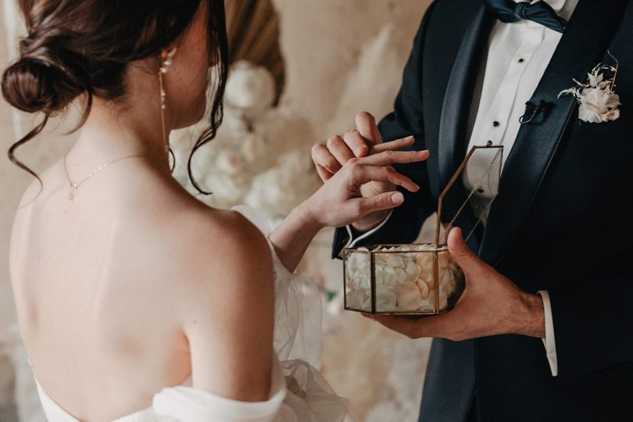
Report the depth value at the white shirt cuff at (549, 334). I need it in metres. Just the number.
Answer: 1.127
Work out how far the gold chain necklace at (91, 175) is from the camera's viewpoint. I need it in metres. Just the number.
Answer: 0.921
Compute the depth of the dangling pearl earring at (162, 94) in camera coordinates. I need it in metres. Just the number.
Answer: 0.941
